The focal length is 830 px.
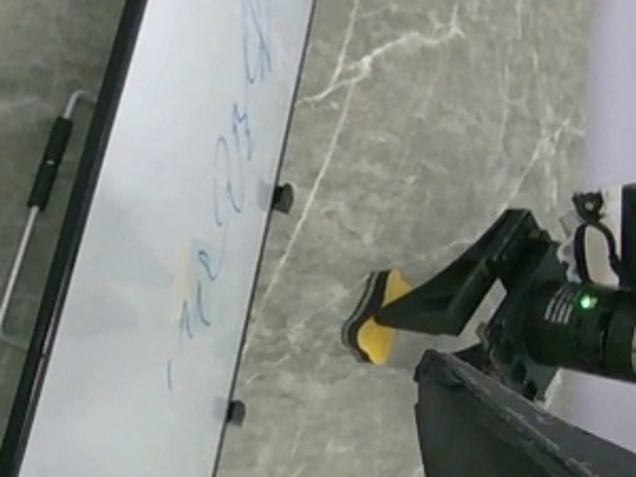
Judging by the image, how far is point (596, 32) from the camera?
3.254 ft

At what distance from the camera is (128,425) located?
31.1 cm

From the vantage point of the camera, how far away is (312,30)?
24.97 inches

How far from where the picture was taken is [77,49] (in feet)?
1.574

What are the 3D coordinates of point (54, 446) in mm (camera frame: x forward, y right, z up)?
(241, -79, -63)

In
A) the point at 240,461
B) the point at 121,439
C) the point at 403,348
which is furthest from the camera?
the point at 403,348

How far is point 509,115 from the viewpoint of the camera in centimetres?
83.4

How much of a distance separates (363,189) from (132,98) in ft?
1.351

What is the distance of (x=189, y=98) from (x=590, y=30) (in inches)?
29.77

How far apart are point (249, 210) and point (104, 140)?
0.238m

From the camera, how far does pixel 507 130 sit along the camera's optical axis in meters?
0.829

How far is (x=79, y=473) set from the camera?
10.42 inches

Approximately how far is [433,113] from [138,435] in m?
0.486

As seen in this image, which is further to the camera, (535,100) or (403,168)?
(535,100)

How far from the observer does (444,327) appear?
54.6 centimetres

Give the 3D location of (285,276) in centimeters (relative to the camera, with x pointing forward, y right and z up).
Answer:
(59.3, -2.4, -2.7)

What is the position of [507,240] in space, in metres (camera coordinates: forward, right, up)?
(0.558, 0.121, -0.002)

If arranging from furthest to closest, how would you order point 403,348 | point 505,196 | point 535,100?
point 535,100
point 505,196
point 403,348

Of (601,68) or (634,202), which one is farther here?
(601,68)

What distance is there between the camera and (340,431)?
0.626 m

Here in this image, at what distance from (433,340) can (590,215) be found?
177 millimetres

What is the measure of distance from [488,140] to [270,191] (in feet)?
1.084

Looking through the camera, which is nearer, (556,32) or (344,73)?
(344,73)
